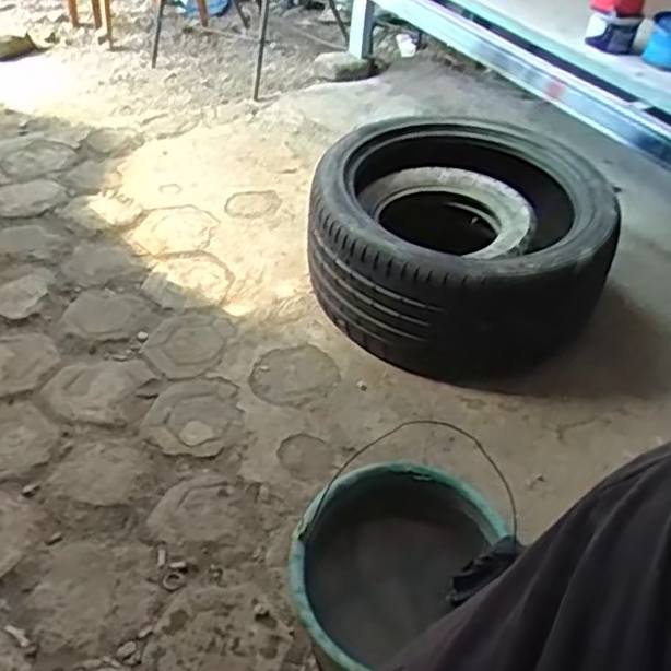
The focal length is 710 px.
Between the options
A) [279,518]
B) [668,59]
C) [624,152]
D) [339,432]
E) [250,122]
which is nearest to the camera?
[279,518]

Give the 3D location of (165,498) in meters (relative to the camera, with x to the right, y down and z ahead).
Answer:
(-0.278, 0.267, 1.162)

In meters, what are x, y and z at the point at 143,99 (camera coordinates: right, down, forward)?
(-0.622, -0.764, 2.306)

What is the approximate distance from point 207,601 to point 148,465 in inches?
10.62

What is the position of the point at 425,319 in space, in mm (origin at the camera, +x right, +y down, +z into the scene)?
(162, -29, 1279)

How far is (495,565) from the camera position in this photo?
2.732 ft

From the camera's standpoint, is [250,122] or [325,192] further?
[250,122]

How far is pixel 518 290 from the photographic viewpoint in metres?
1.211

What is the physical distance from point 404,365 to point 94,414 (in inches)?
22.88

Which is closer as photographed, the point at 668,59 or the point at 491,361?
the point at 491,361

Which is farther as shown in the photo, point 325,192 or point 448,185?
point 448,185

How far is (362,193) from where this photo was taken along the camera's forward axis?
1503mm

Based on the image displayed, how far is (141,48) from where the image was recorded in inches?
103.07

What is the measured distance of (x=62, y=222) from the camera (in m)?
1.707

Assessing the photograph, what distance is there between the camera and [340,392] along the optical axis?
1338 mm

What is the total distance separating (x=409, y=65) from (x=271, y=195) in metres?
0.765

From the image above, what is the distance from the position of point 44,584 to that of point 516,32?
1510 millimetres

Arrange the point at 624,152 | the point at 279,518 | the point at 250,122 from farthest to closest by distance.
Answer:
the point at 250,122 → the point at 624,152 → the point at 279,518

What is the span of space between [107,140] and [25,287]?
0.641 m

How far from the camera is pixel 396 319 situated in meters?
1.304

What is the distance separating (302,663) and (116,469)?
45.0 centimetres

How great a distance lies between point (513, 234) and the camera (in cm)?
138.3

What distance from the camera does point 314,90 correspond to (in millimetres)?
2169
